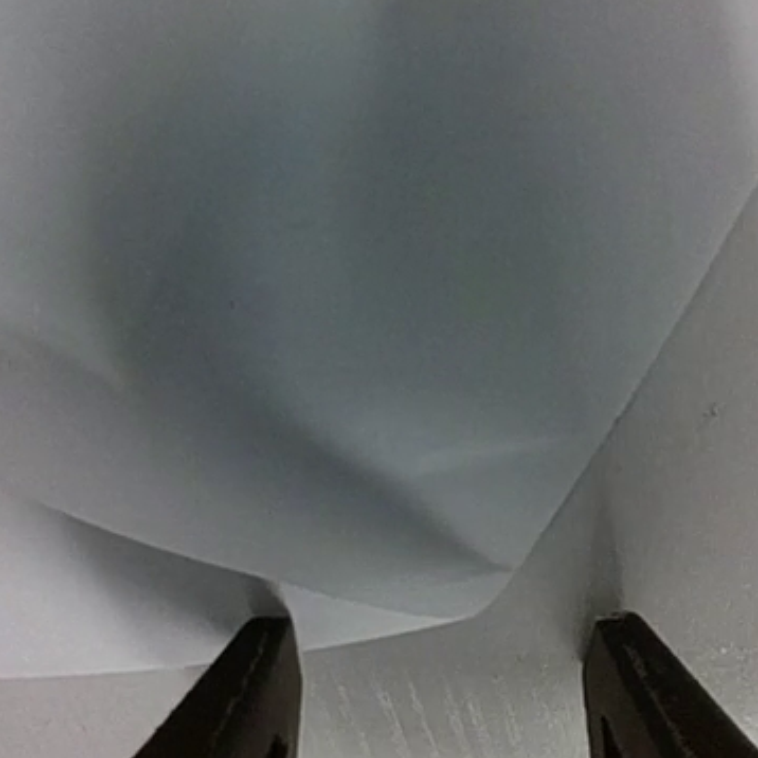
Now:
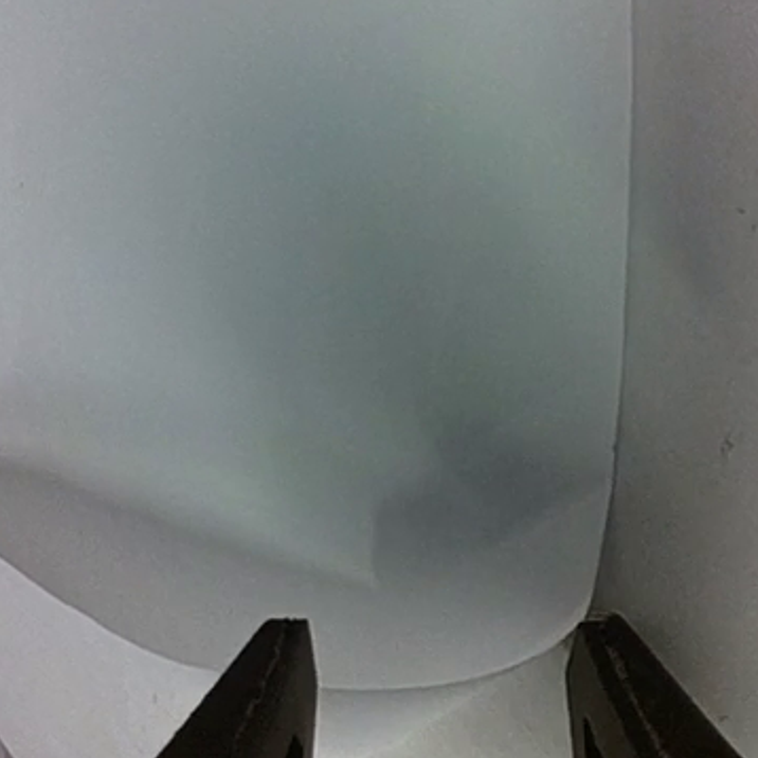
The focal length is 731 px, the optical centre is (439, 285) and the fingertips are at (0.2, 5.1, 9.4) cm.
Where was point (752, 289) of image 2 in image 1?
out of view
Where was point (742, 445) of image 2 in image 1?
[722, 417]
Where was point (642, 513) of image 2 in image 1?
[619, 454]
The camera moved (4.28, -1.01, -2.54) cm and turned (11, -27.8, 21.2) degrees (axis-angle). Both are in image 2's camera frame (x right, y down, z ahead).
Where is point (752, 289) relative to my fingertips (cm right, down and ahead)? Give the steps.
In image 1: out of view, so can't triangulate
Depth by eye ~ 8.2 cm
Right of the camera ~ 3.7 cm
Down from the camera ~ 0.0 cm
Offset = (right, down, depth) - fingertips = (3.7, 0.0, 8.2) - (0.2, 5.1, 9.4) = (3.5, -5.1, -1.2) cm
Between the fingers? no
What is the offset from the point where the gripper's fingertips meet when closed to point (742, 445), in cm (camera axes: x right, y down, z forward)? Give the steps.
In image 1: (722, 417)
Lens distortion: large, but it has little effect on this depth
Without the rotation = (722, 417) rotated by (-11, 27.8, -21.2) degrees = (1392, 403)
Parallax in x = 1392 - 742 = 650 px
Pixels from centre = 1392 - 439 = 953 px
Depth = (focal length * move right - pixels from centre * move ahead) / parallax = (731 * 4.28 - 953 * (-2.54)) / 650 = (3128.68 - (-2420.62)) / 650 = 5549.3 / 650 = 8.5 cm
Right of the camera ~ 3.8 cm
Down from the camera ~ 2.0 cm
Offset = (right, down, depth) - fingertips = (3.8, 2.0, 8.5) - (0.2, 5.1, 9.4) = (3.6, -3.1, -0.9) cm
Between the fingers? no
